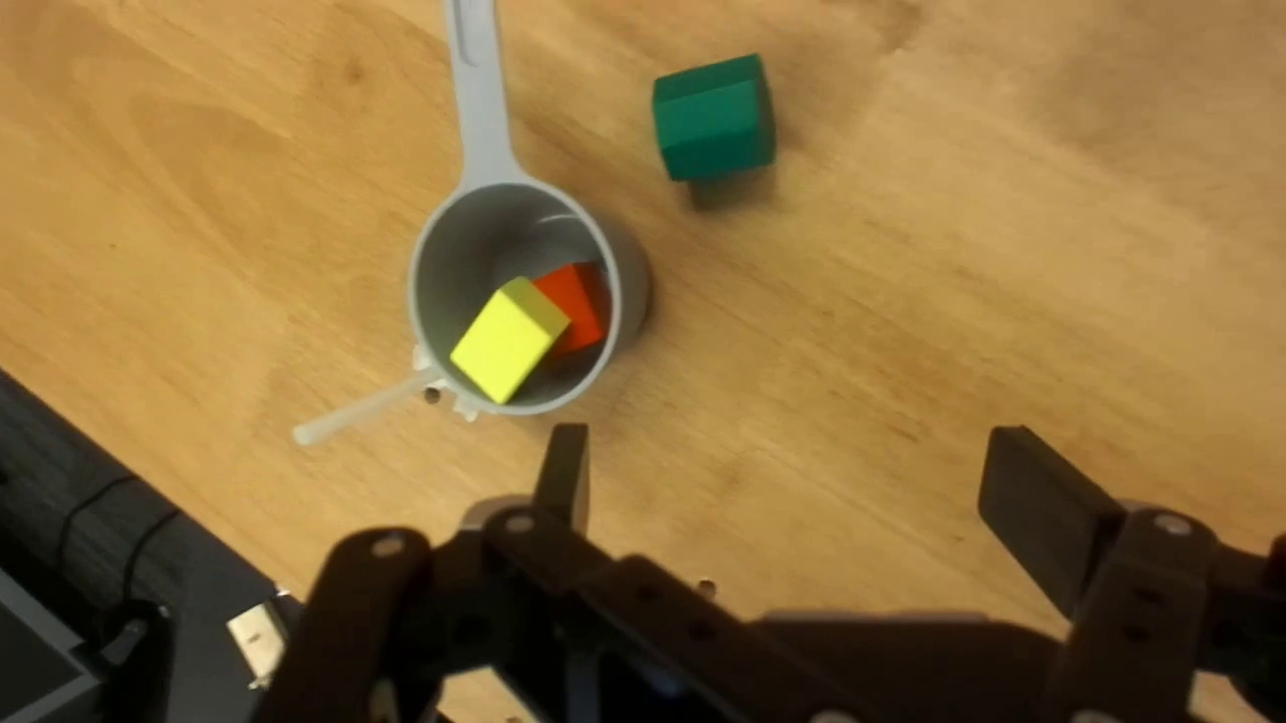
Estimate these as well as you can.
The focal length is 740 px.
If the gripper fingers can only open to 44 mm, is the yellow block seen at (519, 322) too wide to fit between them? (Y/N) N.
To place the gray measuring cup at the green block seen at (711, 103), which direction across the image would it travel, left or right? Right.
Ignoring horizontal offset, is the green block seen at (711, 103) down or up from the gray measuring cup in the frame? Up.
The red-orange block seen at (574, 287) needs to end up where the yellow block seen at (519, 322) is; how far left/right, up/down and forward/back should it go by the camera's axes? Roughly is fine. 17 mm left, 15 mm down, 23 mm back.
